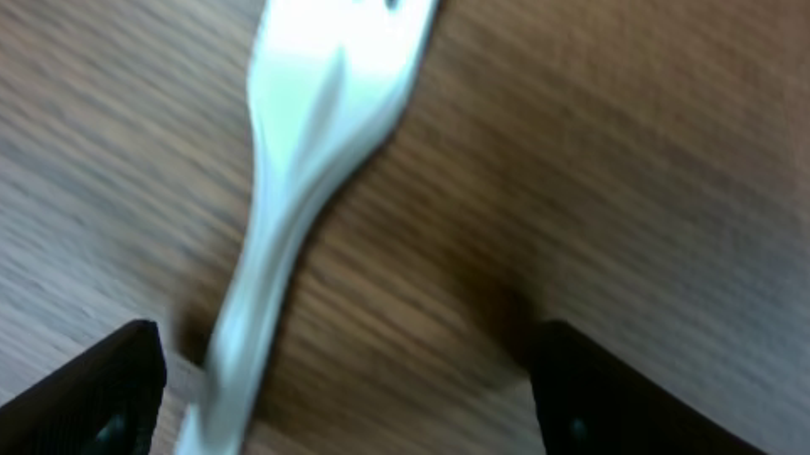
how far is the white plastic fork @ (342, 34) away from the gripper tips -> ~5.4 cm.
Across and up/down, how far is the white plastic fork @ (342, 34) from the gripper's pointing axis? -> 0.1 cm to the left, 5.0 cm up.
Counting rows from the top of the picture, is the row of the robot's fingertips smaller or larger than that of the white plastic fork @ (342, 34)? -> Larger.
